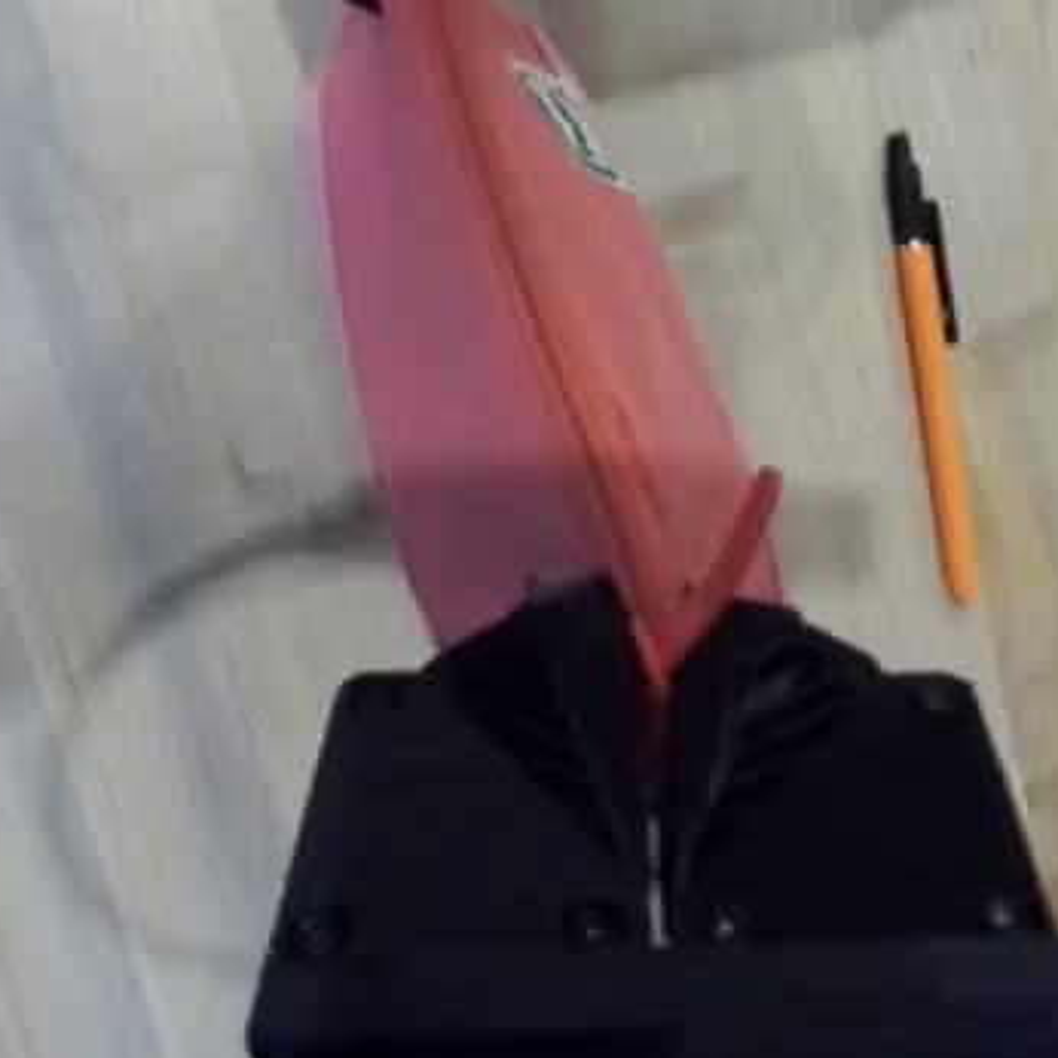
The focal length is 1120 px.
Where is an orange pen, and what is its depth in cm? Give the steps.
Pixel: (912, 212)
Edge pixels: (903, 137), (971, 603)
Size in pixels = sqrt((971 - 903)^2 + (603 - 137)^2) = 471 px
Real size ≈ 14.5 cm
Distance = focal length * real size / size in pixels = 1120 * 14.5 / 471 = 34.5 cm
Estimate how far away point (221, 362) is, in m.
0.32
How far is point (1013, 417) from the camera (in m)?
0.36
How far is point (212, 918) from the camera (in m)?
0.33
